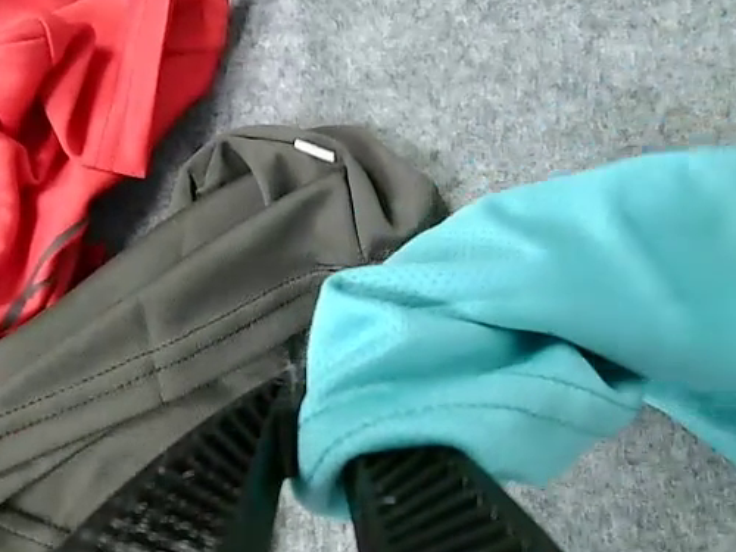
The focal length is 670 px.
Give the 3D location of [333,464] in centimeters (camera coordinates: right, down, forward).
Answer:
(-0.6, 3.1, 11.0)

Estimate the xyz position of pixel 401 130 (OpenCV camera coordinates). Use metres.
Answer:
(0.013, -0.056, 0.257)

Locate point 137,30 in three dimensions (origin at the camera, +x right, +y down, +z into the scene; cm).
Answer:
(-8.4, -9.0, 24.4)

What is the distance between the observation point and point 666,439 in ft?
0.733

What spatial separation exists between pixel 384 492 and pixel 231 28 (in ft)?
0.751

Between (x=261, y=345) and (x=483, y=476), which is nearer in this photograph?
(x=483, y=476)

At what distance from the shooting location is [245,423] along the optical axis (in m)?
0.115

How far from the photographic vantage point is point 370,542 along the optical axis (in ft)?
0.299

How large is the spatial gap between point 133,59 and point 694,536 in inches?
9.89

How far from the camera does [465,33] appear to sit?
0.838 ft

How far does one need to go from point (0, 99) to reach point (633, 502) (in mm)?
253

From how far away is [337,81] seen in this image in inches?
10.38

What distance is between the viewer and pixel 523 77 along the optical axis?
0.249 m

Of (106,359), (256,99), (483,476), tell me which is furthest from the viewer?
(256,99)

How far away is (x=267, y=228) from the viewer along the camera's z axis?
0.228 meters

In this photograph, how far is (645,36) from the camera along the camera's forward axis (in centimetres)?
24.1

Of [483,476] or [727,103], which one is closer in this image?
[483,476]

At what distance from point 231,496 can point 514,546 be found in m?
0.039

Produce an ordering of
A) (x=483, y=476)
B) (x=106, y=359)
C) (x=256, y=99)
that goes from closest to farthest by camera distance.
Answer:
1. (x=483, y=476)
2. (x=106, y=359)
3. (x=256, y=99)

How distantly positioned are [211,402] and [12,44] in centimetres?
13.8

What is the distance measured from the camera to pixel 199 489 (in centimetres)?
9.6

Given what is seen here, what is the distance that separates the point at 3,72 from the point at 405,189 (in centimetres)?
14.3

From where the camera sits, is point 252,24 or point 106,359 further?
point 252,24
